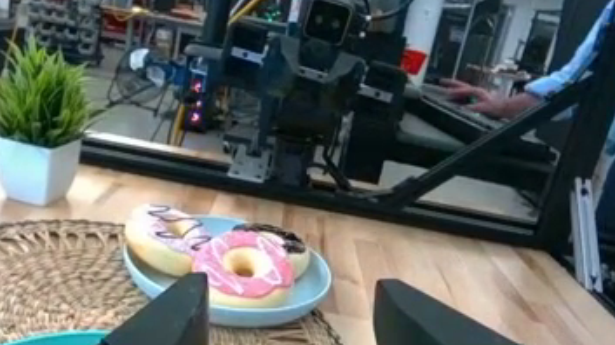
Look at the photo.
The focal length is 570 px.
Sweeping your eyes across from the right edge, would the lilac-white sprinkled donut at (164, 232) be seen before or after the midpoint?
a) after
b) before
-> a
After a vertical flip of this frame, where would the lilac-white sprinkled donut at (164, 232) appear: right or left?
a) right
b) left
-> b
